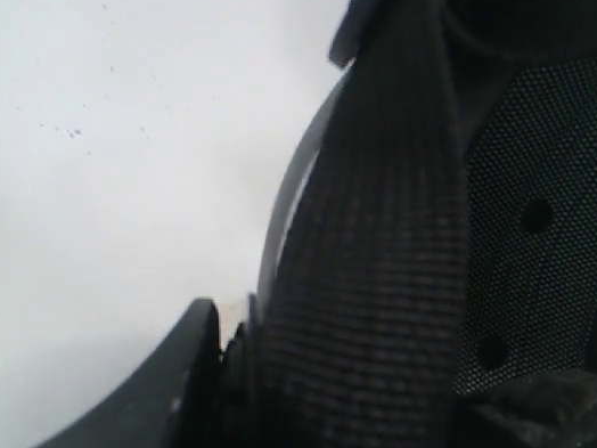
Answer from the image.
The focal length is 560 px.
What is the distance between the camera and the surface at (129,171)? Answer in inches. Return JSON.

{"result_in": 24.8}

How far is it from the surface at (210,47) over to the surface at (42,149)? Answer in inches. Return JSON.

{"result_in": 9.4}

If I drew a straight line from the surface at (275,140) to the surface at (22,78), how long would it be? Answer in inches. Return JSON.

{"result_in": 10.2}

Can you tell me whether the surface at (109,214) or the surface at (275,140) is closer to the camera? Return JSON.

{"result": "surface at (275,140)"}

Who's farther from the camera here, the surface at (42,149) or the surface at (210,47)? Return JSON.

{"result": "surface at (42,149)"}

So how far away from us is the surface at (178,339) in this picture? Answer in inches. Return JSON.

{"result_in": 3.8}

